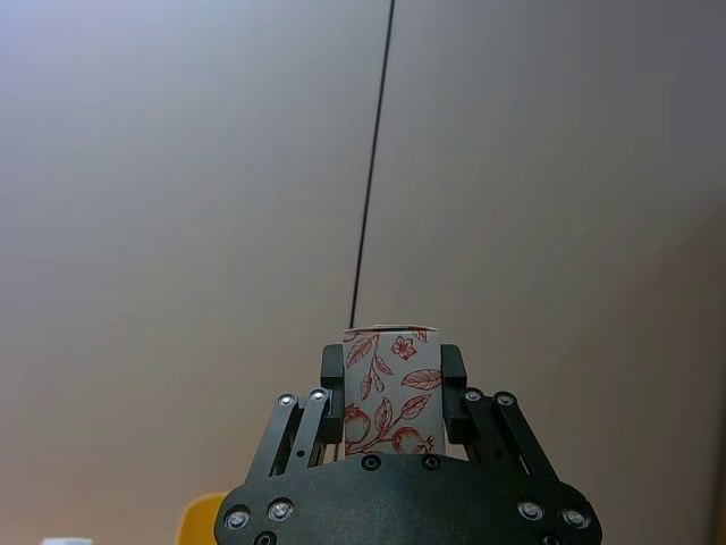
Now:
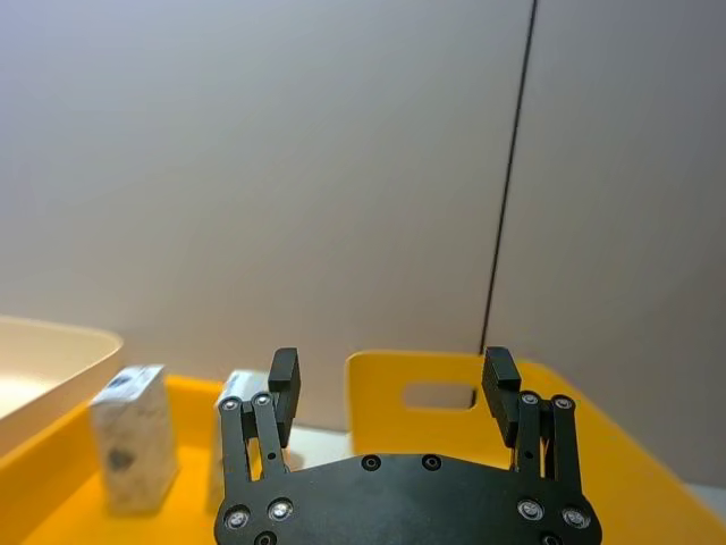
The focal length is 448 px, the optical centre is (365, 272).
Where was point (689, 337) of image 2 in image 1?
hidden
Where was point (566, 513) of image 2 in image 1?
on the gripper
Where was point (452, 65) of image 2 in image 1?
[300, 211]
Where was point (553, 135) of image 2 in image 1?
[392, 277]
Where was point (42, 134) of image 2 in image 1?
out of view
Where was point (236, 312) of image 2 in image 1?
[67, 454]
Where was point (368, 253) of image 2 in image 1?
[218, 387]
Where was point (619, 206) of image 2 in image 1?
[452, 340]
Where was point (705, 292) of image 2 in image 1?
[526, 415]
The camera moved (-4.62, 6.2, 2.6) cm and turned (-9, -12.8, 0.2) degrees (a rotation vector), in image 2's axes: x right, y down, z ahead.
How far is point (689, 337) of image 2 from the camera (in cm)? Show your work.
Match in image 1: hidden, so can't triangulate
Depth by eye: about 43.7 cm
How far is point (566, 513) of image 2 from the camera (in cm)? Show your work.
Match in image 1: it moves with the camera, so can't triangulate
Depth by eye: about 10.8 cm
